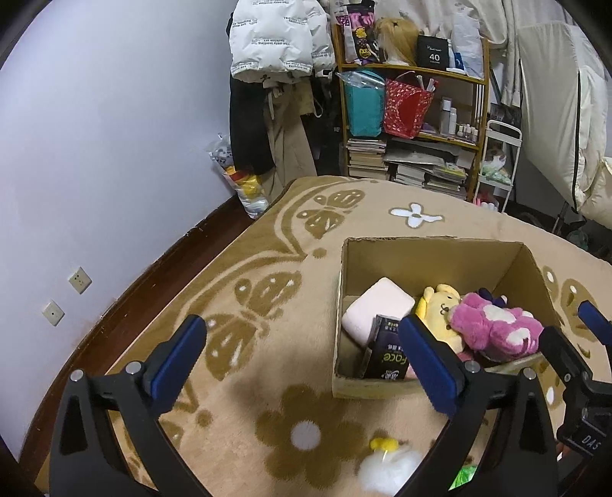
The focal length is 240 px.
Operator: Find a black packet and give the pixel.
Robot: (388, 353)
Operator: In this picture, how far from the camera is the surface at (129, 354), in mm? No need to be exact.
Robot: 276 mm
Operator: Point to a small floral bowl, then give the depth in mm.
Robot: not visible
Operator: What depth would a depth sensor at the camera report for the surface at (455, 304), in mm? No need to be exact.
Robot: 225 mm
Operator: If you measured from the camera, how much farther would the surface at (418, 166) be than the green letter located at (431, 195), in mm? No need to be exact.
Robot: no green letter visible
Operator: Does this frame include the carpet? (yes/no)
Robot: yes
